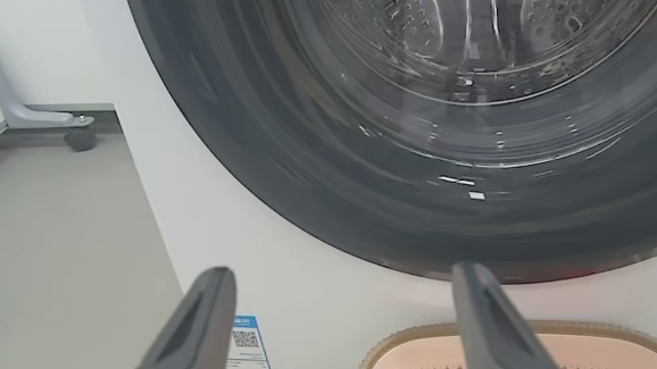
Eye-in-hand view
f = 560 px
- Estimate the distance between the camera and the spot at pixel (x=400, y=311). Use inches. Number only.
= 20.6
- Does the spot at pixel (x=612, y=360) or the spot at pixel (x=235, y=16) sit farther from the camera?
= spot at pixel (x=612, y=360)
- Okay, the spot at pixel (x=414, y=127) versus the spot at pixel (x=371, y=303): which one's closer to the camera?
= spot at pixel (x=414, y=127)
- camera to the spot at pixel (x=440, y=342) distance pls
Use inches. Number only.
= 19.6
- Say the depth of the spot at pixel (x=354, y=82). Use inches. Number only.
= 17.2
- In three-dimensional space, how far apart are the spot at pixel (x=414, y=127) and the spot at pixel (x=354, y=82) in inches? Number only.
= 2.3
